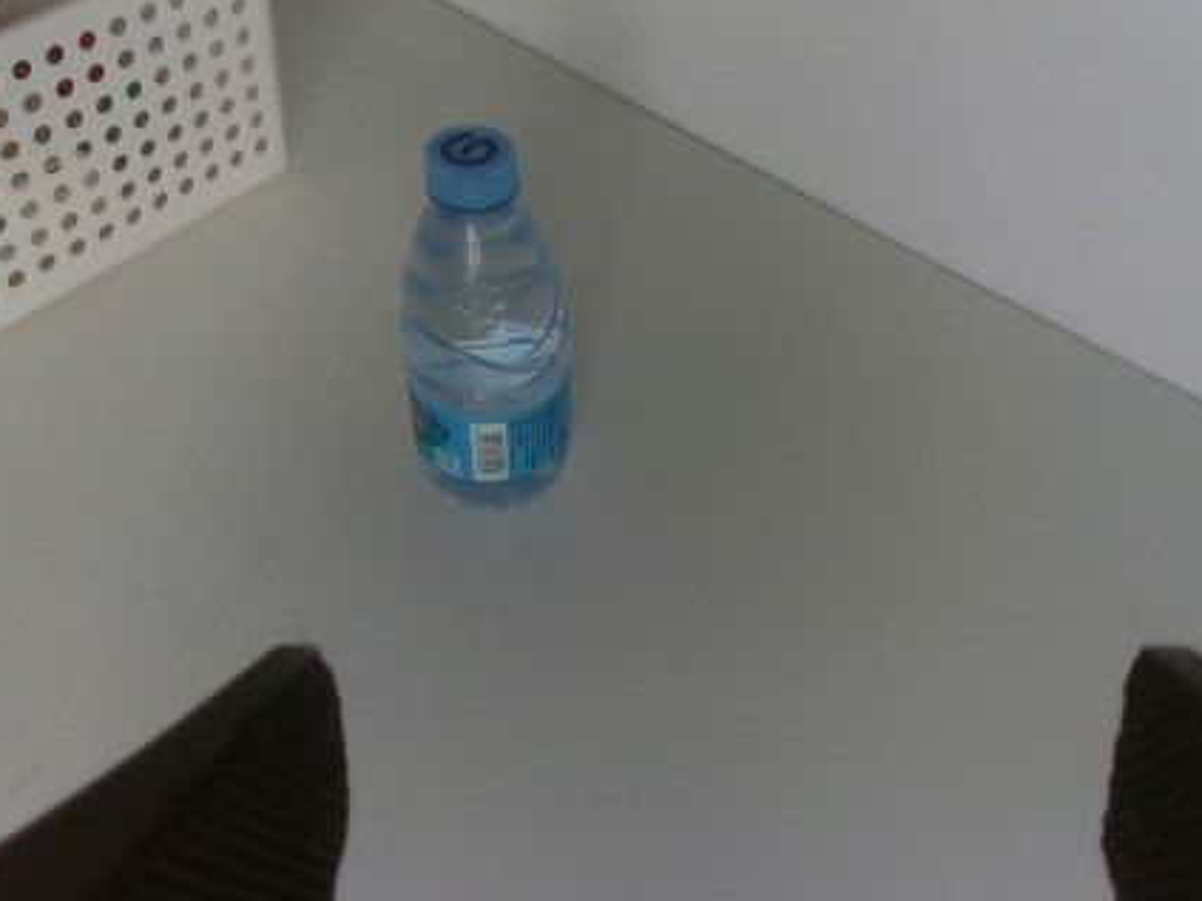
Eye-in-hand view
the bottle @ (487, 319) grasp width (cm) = 6.2
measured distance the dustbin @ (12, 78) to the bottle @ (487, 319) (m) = 0.224
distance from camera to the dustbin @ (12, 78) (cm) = 51.3
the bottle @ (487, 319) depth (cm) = 46.3
